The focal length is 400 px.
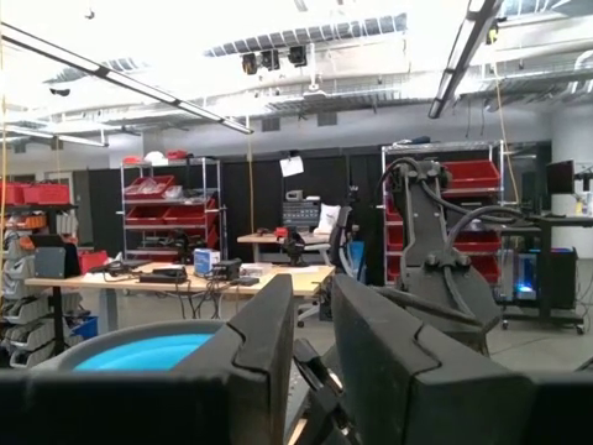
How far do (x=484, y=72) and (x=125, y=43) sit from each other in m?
3.472

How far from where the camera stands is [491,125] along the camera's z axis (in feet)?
15.852

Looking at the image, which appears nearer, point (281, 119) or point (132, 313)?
point (132, 313)

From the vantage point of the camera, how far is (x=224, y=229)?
15.220 feet

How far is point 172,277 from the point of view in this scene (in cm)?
217.1

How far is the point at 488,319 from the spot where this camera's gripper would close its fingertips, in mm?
249

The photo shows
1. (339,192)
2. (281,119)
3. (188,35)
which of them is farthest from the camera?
(281,119)

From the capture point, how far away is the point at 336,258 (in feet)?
12.163

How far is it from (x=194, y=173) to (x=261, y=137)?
0.943m

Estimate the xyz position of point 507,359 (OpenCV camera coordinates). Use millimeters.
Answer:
(1433, 931, 2770)

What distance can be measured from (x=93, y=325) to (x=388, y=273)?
285.2 centimetres

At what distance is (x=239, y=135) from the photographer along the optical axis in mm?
5052

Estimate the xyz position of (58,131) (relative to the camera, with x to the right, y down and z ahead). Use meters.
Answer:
(-3.022, -1.155, 4.917)

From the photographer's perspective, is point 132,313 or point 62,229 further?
point 132,313

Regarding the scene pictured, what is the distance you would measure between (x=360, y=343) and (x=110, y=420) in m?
0.057

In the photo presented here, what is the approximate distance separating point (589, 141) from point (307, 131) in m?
3.220

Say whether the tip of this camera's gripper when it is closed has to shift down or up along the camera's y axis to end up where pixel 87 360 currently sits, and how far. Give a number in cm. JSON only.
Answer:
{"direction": "down", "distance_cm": 11.7}

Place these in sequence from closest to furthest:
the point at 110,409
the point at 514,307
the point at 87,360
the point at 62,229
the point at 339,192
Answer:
the point at 110,409, the point at 87,360, the point at 62,229, the point at 514,307, the point at 339,192

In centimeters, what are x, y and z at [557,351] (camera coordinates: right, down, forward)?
(182.5, 90.4, 285.4)

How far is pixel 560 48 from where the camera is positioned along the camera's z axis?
3592 millimetres

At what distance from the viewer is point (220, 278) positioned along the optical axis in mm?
2116

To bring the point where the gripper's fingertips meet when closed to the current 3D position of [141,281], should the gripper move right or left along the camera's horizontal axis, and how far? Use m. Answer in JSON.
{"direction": "left", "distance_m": 0.860}

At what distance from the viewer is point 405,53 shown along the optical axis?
3.764 metres

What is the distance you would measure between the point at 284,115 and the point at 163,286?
3369 millimetres

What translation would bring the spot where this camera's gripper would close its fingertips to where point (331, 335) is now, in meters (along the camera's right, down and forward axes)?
(0.287, 0.930, 3.261)

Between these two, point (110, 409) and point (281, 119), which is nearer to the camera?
point (110, 409)

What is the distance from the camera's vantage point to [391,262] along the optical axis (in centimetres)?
427.2
